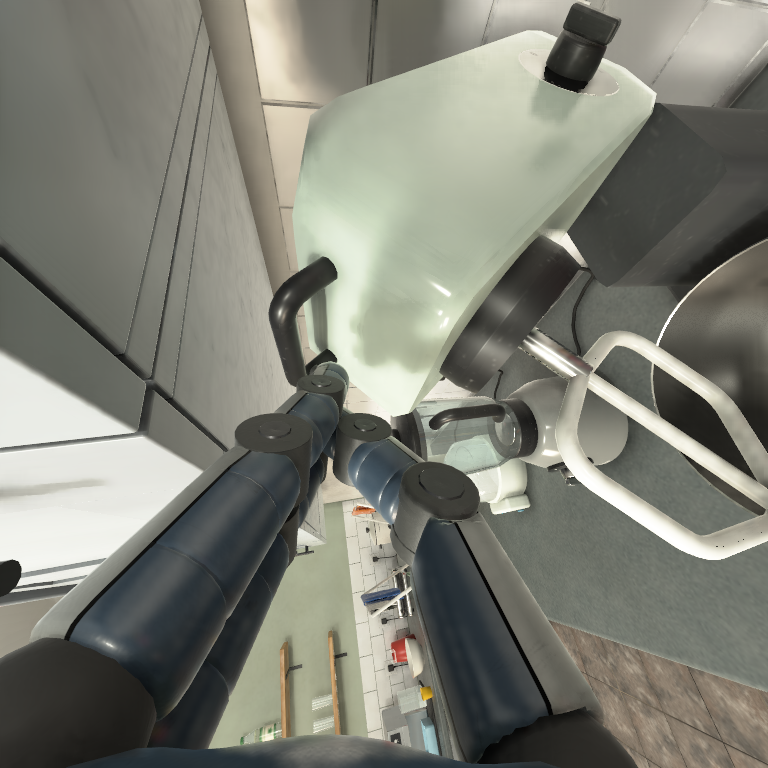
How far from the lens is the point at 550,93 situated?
183mm

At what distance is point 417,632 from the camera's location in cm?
214.7

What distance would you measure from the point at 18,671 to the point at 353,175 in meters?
0.143

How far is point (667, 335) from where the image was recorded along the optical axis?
0.274 metres

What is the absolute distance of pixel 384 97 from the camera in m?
0.152

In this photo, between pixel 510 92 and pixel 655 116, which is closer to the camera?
pixel 510 92

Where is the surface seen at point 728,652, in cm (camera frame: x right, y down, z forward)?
(44.9, 35.0, 40.7)

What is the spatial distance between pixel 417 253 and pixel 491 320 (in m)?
0.050

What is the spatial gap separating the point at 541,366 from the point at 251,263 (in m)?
0.620

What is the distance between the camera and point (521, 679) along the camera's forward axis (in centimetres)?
4.4

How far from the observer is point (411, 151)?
0.434ft

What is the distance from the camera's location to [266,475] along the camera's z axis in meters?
0.060

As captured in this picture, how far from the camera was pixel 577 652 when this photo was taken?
6.384ft

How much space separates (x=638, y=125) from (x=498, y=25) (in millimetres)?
177

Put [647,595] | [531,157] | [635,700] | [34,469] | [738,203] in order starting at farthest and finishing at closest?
[635,700] > [647,595] > [738,203] > [531,157] > [34,469]

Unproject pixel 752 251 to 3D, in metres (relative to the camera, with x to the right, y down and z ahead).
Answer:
(0.255, -0.092, 0.217)

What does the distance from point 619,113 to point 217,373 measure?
28.2 centimetres

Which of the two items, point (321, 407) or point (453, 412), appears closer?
point (321, 407)

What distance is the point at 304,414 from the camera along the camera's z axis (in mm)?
85

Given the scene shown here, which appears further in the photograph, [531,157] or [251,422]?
[531,157]

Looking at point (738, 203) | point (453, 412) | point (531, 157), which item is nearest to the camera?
point (531, 157)

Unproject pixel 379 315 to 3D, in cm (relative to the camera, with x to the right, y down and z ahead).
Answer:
(-0.2, -2.9, 13.1)

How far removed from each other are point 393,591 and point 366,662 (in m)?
1.182
